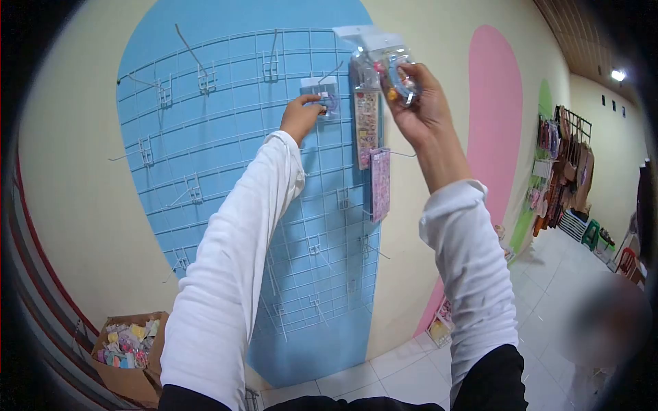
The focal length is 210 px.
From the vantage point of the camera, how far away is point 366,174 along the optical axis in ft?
1.828

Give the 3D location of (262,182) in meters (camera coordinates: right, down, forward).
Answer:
(-0.084, -0.037, 0.248)

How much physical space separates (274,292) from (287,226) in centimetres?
23.8

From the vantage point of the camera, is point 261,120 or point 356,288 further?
point 356,288

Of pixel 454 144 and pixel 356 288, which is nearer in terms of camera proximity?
pixel 454 144

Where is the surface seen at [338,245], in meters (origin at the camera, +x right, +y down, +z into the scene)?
(0.025, 0.099, 0.627)

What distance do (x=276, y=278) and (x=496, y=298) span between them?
0.561 m

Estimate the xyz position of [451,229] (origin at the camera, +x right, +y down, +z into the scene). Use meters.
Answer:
(0.136, 0.019, 0.208)

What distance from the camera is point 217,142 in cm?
38.5

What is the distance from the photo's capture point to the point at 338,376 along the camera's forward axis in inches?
43.54

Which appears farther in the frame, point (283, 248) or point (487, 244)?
point (283, 248)

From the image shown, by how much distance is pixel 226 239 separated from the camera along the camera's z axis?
0.649 feet

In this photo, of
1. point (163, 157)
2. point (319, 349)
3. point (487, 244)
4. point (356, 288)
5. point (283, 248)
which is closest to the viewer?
point (487, 244)

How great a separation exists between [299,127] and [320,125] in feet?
0.535

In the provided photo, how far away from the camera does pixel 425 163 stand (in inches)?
8.56

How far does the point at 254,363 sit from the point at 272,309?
0.411 metres

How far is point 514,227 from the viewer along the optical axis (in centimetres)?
122.4

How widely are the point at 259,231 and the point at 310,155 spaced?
0.974 feet

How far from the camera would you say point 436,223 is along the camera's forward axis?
221mm

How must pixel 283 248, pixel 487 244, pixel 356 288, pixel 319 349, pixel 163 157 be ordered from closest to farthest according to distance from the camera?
pixel 487 244 < pixel 163 157 < pixel 283 248 < pixel 356 288 < pixel 319 349

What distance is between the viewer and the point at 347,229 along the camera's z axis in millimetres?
614

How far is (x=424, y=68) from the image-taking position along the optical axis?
0.609 feet

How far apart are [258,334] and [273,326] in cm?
7.5
